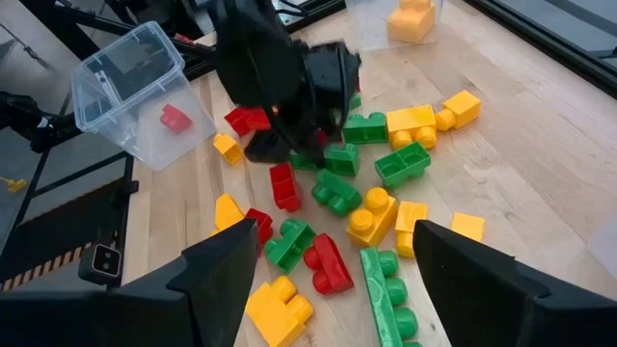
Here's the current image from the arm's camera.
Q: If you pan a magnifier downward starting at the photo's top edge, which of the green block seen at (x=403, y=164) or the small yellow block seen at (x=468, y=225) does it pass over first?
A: The green block.
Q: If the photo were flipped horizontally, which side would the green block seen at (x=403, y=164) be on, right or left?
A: Left.
